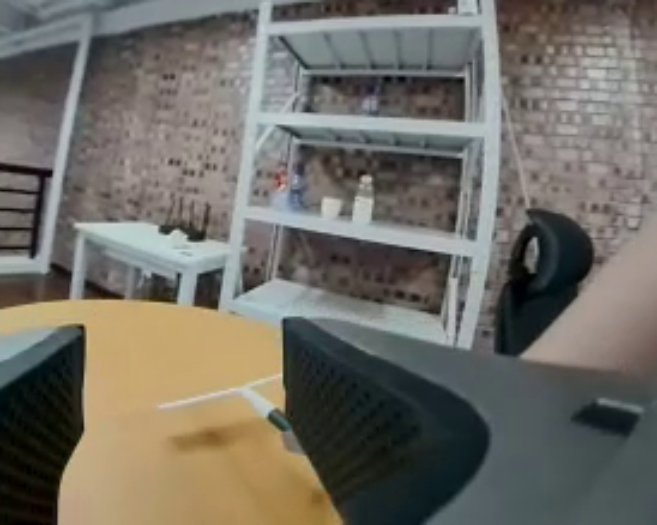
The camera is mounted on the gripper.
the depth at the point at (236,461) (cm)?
50.8 centimeters

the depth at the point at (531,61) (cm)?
181.2 centimeters

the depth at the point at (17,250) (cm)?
285.2 centimeters

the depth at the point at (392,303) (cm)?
213.6 centimeters

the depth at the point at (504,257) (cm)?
197.0 centimeters

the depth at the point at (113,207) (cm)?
261.4 centimeters

